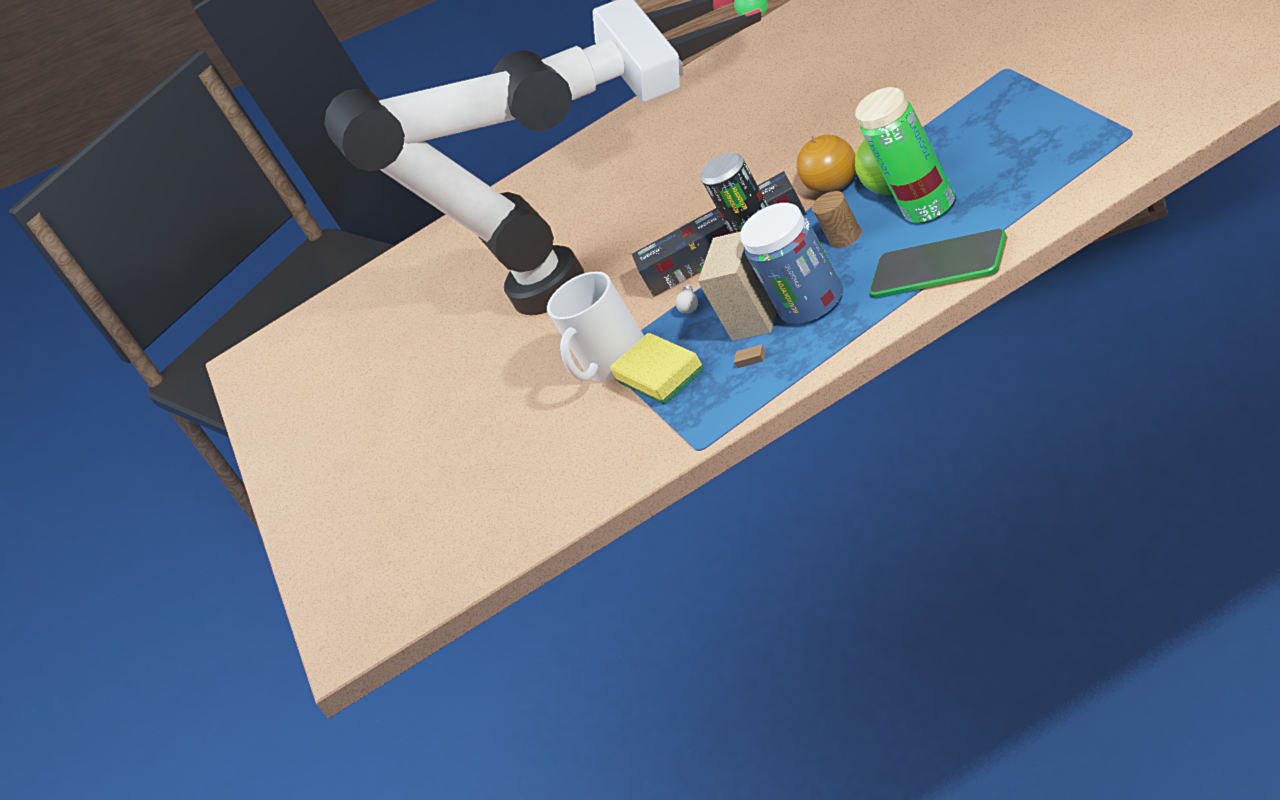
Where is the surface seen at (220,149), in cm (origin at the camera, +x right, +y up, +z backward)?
(-70.0, 41.8, -410.6)

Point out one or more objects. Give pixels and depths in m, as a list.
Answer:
- bulb (687, 300): 2.784 m
- jar (905, 155): 2.659 m

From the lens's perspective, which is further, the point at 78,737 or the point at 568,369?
the point at 78,737

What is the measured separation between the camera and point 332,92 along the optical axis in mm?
4160

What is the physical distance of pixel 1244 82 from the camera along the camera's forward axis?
2642 mm

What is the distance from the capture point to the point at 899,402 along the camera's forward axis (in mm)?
3922

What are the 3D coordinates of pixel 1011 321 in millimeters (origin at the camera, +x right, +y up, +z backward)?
(596, 126, -3947)

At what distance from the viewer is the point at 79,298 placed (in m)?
4.003

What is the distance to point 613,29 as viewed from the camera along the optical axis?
2.864 m

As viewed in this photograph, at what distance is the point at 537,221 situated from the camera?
289.7 centimetres

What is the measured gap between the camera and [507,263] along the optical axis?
9.531 ft

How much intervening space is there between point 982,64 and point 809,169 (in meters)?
0.270

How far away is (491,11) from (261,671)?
212.7 cm

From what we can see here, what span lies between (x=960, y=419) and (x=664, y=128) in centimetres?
89.0

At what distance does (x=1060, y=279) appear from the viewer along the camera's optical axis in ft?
13.026

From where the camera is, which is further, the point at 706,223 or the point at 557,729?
the point at 557,729

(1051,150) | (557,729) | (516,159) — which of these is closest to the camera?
(1051,150)

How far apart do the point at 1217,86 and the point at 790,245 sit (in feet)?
1.633
